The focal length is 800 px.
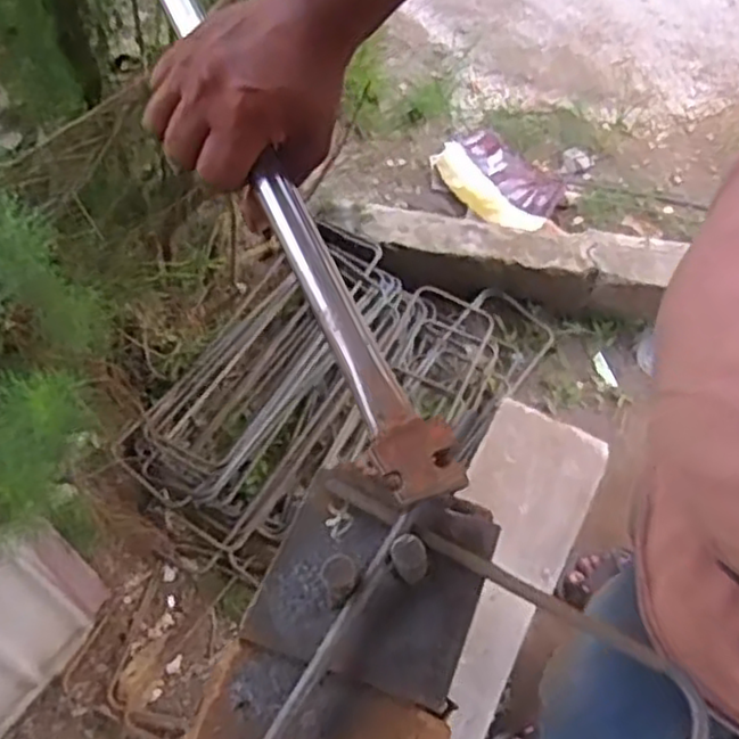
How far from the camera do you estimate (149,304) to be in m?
1.245

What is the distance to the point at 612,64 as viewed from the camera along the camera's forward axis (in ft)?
5.728

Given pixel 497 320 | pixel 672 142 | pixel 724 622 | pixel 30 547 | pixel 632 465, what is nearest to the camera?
pixel 724 622

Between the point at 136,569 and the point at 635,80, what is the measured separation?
1416 millimetres

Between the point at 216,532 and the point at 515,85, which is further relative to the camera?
the point at 515,85

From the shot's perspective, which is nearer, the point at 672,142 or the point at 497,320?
the point at 497,320

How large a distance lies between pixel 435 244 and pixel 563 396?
0.364 meters

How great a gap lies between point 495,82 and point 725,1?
2.051 ft

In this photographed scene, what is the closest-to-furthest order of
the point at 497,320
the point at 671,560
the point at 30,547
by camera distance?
the point at 671,560
the point at 30,547
the point at 497,320

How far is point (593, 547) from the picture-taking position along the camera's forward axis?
134.4 centimetres

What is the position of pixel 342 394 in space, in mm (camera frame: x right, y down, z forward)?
(-43, 41, 1346)

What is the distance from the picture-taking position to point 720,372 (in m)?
0.331

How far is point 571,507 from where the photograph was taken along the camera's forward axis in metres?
1.223

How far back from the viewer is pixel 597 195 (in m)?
1.587

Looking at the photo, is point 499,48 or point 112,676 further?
point 499,48

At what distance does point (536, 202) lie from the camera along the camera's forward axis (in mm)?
1580

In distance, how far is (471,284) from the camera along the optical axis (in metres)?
1.466

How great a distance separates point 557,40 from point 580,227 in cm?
53.7

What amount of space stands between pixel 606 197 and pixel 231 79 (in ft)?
4.329

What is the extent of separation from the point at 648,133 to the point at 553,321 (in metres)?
0.517

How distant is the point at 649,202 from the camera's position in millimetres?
1565

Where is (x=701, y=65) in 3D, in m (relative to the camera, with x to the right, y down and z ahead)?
(0.753, -0.689, 1.733)

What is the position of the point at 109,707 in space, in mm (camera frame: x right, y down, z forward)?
(-352, 464, 1145)
